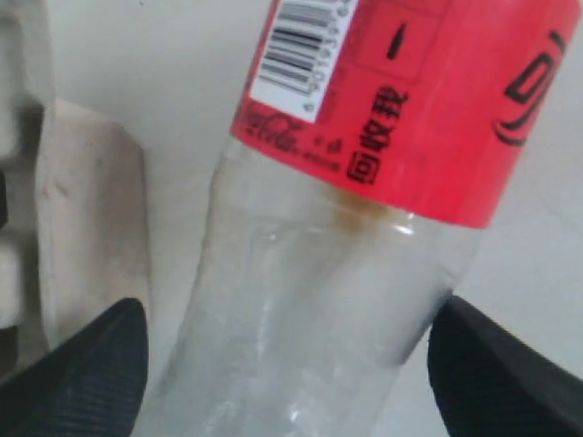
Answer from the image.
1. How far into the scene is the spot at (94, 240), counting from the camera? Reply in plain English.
Close to 0.143 m.
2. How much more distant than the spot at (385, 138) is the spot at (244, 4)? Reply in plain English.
0.066 m.
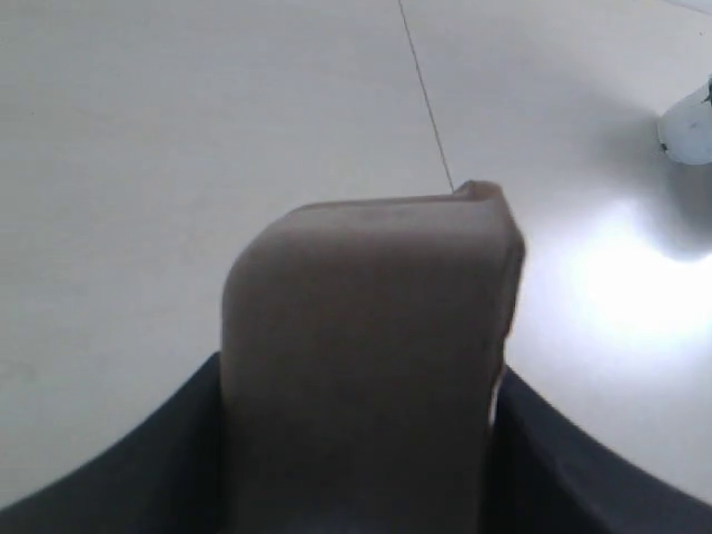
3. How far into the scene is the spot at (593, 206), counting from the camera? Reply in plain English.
Close to 0.581 m.
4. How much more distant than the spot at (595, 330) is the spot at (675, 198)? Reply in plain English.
0.128 m.
